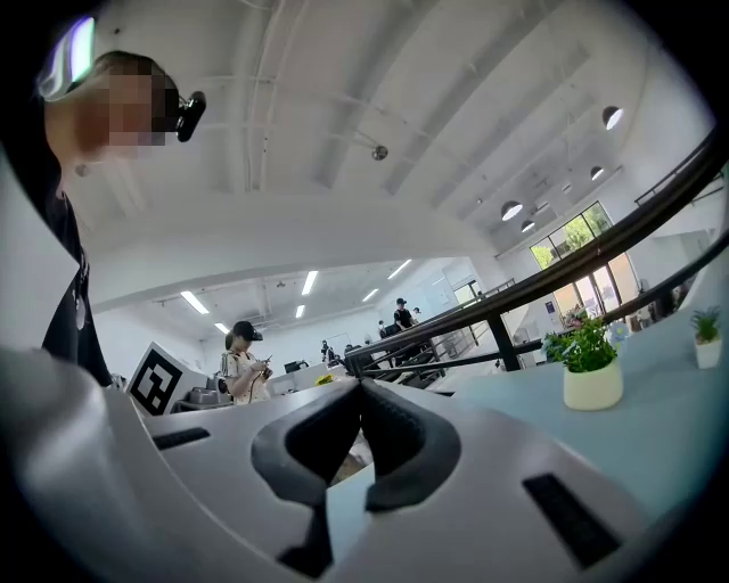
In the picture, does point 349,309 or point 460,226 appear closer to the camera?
point 460,226

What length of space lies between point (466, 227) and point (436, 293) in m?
2.187

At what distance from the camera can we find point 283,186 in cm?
218.5

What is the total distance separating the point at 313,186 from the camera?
245.2 cm

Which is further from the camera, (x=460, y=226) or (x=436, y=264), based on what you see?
(x=436, y=264)

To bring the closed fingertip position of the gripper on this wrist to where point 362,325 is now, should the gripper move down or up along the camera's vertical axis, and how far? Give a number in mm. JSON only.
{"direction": "down", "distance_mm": 952}

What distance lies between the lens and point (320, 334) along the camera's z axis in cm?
553.2

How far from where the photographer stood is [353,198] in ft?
8.987

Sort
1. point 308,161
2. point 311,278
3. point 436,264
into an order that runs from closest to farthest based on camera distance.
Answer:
point 308,161
point 311,278
point 436,264

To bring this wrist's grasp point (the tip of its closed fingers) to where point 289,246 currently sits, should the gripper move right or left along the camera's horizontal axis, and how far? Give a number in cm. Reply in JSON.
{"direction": "left", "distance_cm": 87.0}

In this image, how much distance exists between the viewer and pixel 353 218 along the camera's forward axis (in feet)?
8.373

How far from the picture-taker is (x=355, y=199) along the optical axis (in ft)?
9.022

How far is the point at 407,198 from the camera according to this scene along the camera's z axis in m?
3.490

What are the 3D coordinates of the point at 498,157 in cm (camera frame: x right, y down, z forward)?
(293.0, -300.2, 256.9)

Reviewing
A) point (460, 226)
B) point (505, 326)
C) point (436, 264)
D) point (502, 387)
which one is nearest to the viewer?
point (502, 387)

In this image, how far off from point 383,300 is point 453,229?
2.963m

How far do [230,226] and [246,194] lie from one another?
0.598 m

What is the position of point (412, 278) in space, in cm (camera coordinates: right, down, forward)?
(156.9, -54.3, 535.2)

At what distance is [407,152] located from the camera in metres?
2.498

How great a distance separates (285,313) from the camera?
5.402 metres

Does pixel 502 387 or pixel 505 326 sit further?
pixel 505 326

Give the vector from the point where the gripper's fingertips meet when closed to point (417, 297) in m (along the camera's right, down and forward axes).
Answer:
(1.668, 0.019, 5.075)

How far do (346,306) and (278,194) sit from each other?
397.7 centimetres

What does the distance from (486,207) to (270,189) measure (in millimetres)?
5312

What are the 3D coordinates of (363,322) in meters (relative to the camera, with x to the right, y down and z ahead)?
(0.010, 0.933, 5.809)

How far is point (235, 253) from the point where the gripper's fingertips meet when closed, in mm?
2108

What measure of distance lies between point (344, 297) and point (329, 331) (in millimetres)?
1236
